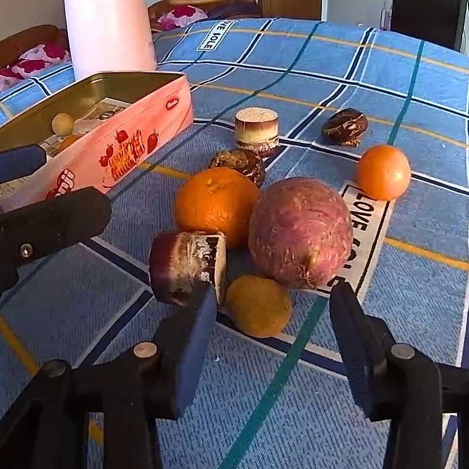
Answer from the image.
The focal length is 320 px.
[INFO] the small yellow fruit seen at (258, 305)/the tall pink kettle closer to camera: small yellow fruit
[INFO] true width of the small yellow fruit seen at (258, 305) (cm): 3
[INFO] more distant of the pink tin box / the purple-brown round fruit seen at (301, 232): pink tin box
